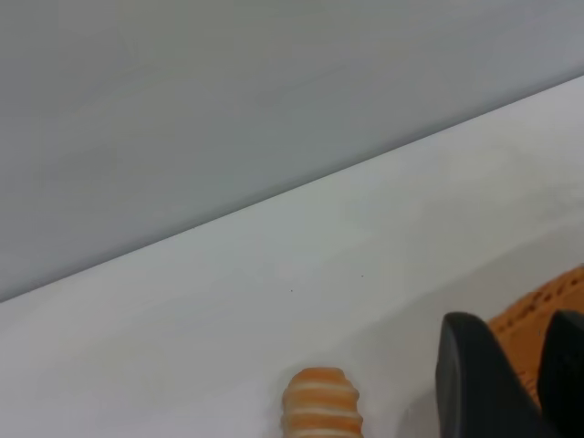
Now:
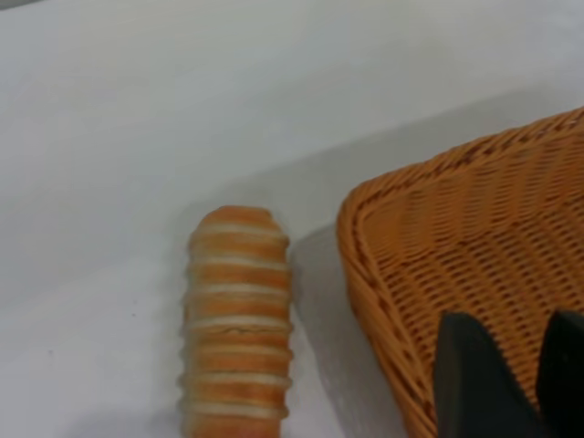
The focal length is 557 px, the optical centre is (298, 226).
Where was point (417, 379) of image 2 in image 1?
out of view
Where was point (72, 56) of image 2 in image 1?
[198, 268]
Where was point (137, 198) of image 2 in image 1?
[244, 367]
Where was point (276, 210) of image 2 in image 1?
[348, 369]
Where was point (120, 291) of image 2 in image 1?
out of view
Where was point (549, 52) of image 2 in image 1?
[569, 223]
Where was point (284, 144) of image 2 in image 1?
[352, 317]
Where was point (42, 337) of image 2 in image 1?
out of view
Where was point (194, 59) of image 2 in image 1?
[282, 260]
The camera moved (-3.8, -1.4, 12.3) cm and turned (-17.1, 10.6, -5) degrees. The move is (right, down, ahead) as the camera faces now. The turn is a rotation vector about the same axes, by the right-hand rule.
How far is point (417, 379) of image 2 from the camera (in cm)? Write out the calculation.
Same point in image 1: out of view, so can't triangulate
Depth: about 26.9 cm
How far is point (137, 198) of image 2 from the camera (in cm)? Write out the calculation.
Same point in image 1: (244, 367)
Lens distortion: small
Corrected for the turn = (244, 367) rotated by (17.1, -10.6, 5) degrees = (134, 190)
Disparity in y = 190 - 198 = -8 px, too small to triangulate
Depth: about 37.2 cm
